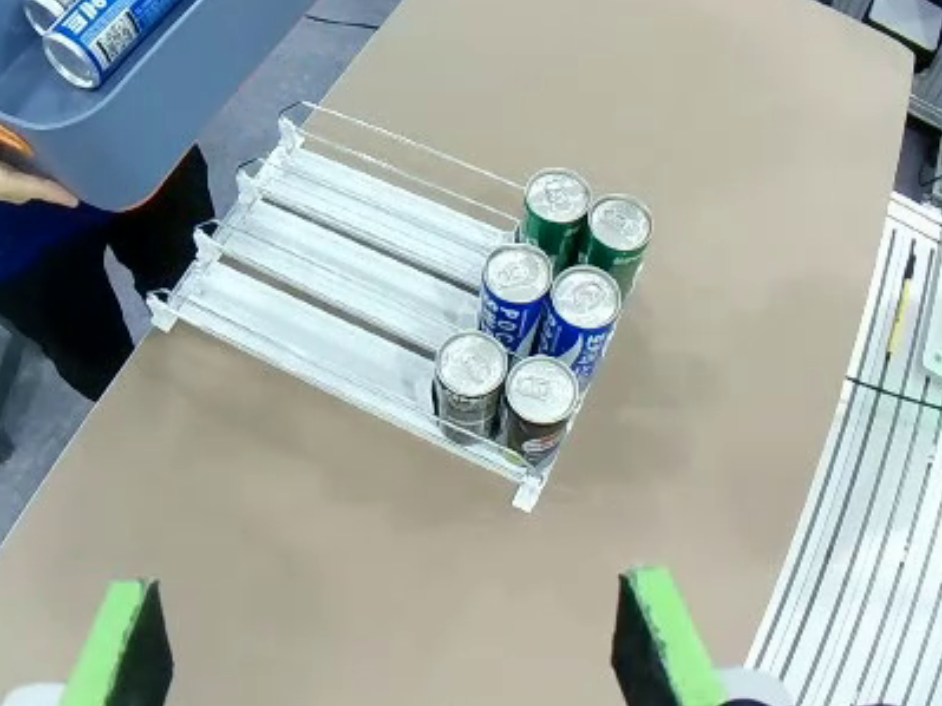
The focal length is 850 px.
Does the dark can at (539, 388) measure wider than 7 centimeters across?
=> No
